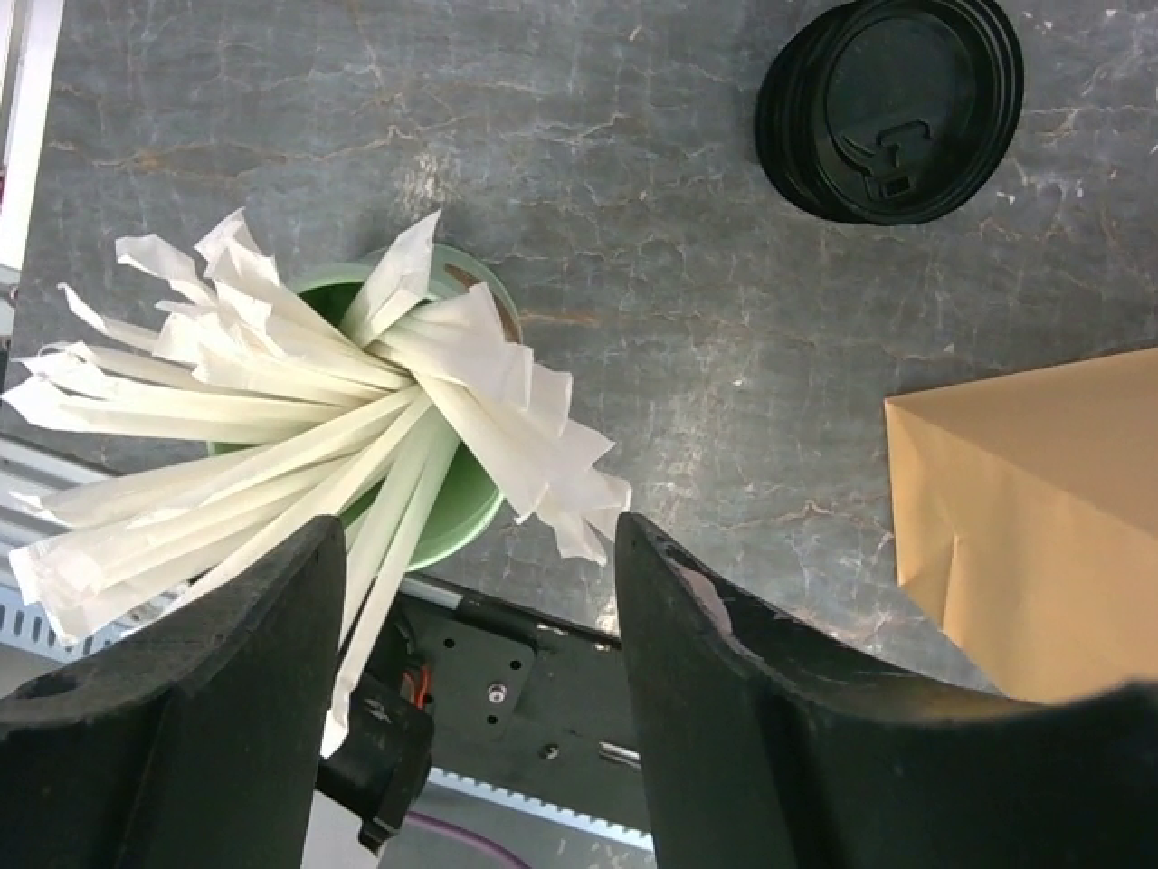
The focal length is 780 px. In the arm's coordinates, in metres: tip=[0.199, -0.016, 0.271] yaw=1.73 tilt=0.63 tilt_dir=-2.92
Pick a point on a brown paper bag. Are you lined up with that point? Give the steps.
Brown paper bag: pixel (1063, 466)
Spot straight below the gripper: (486, 462)
Offset right in the image ≈ 0.208 m
Offset up in the image ≈ -0.026 m
Image right, in the arm's axes = (cos(yaw), sin(yaw)) = (cos(1.73), sin(1.73)) = (-0.159, 0.987)
Image up, in the arm's axes = (-sin(yaw), cos(yaw)) = (-0.987, -0.159)
Move = offset right * image right + offset up * image up = 0.208 * (-0.159, 0.987) + (-0.026) * (-0.987, -0.159) = (-0.007, 0.209) m
Goal = tip + move = (0.199, -0.016) + (-0.007, 0.209) = (0.192, 0.193) m
Length of the move = sqrt((-0.007)^2 + 0.209^2) = 0.209 m
Lined up (within 0.02 m)? 0.209 >= 0.02, so no
